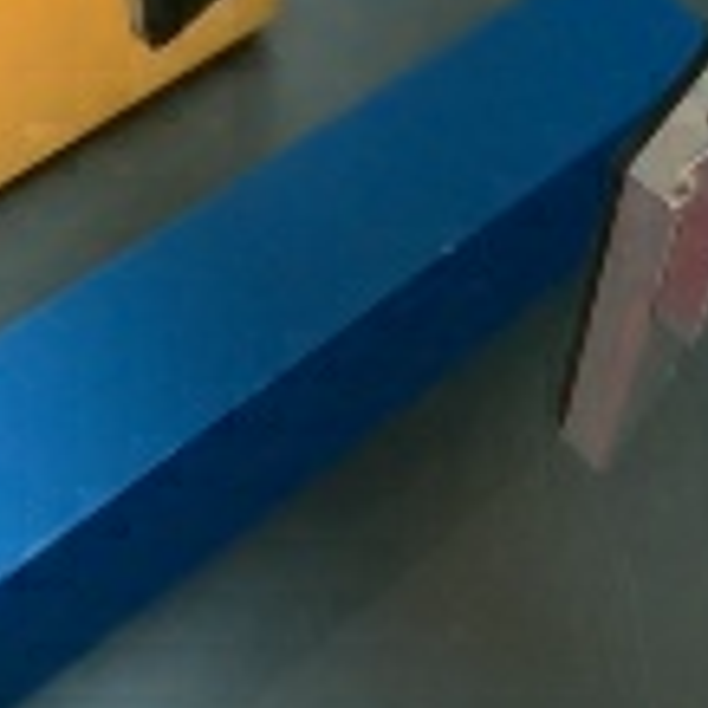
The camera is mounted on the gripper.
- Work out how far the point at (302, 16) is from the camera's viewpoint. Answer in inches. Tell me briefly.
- Somewhere near 11.5 in.
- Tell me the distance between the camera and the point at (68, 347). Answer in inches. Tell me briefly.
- Maybe 7.6 in.
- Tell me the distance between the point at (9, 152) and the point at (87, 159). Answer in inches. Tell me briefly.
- Approximately 0.8 in.
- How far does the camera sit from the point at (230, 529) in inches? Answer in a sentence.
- It's about 8.5 in away.
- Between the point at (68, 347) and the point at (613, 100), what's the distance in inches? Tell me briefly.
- Straight line: 5.0 in.
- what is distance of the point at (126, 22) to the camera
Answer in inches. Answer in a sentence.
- It's 10.0 in away.
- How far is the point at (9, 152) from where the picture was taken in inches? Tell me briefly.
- 9.9 in.
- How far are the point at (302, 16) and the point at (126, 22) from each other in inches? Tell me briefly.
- Estimated: 2.3 in.
